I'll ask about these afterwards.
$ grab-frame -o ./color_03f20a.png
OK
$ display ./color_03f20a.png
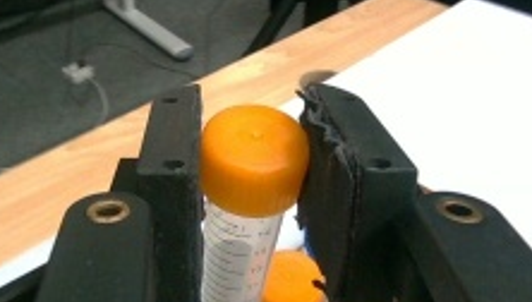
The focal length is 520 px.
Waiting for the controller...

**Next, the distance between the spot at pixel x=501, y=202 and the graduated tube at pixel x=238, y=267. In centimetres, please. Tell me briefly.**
Somewhere around 31.7 cm.

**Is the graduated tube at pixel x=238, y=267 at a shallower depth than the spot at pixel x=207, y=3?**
Yep

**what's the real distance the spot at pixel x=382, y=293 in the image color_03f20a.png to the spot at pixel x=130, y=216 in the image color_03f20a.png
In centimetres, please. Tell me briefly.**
4.0 cm

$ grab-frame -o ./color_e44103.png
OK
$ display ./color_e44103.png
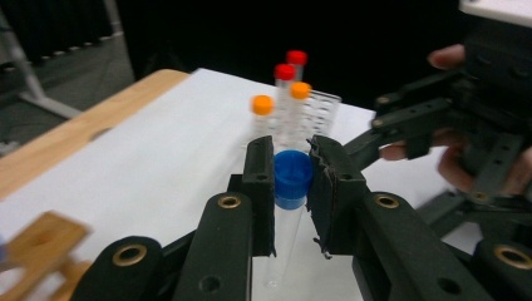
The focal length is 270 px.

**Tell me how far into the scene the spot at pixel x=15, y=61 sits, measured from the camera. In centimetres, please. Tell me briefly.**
It's roughly 131.5 cm from the lens.

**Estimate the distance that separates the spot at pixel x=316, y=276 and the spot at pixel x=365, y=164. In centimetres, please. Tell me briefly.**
13.1 cm or so.

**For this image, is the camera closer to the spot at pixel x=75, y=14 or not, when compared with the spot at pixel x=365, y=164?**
Nope

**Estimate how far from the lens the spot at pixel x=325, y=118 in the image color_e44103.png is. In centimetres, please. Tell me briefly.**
It's roughly 34.3 cm from the lens.

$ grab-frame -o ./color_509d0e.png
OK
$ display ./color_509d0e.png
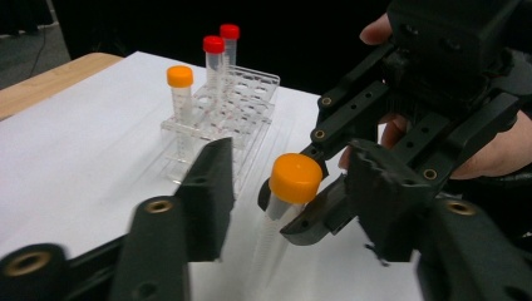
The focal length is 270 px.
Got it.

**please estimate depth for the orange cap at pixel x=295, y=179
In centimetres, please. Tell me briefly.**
Somewhere near 11.0 cm.

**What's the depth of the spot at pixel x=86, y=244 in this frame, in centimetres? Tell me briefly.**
Close to 22.6 cm.

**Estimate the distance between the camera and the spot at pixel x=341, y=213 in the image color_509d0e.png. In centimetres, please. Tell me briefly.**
Roughly 13.0 cm from the viewpoint.

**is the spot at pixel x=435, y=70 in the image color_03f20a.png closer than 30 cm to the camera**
Nope

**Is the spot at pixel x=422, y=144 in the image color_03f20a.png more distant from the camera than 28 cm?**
Yep

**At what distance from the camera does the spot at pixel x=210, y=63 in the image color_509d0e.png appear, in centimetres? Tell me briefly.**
Approximately 28.5 cm.

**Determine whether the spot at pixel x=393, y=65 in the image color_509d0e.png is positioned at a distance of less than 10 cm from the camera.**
Nope

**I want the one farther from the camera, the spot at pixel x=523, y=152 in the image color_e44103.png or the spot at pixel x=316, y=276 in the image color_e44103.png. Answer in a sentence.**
The spot at pixel x=316, y=276 in the image color_e44103.png, it's more distant.

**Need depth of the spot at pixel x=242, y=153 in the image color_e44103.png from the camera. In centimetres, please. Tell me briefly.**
Somewhere near 38.3 cm.

